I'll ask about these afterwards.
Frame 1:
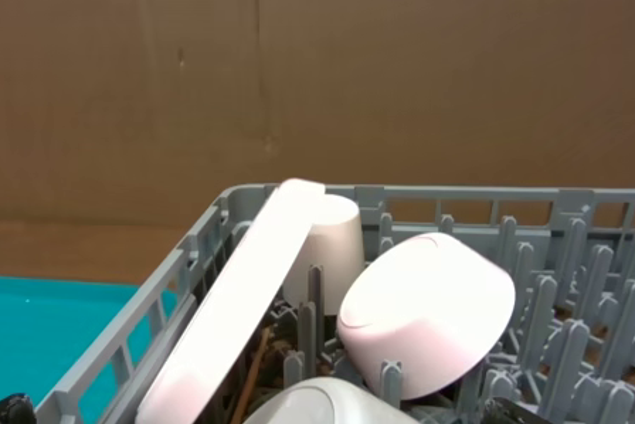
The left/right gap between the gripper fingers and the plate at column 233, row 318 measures 0.010 meters left.
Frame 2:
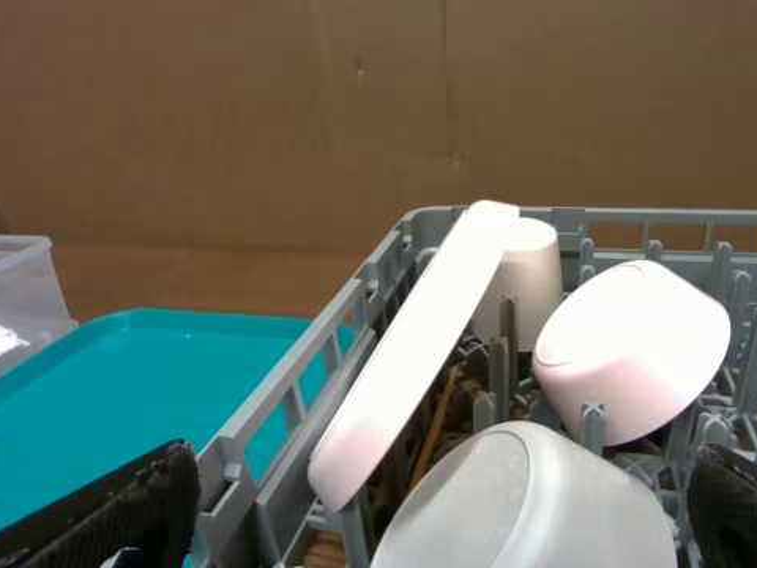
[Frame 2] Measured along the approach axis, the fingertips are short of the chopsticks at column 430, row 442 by 0.182 meters.
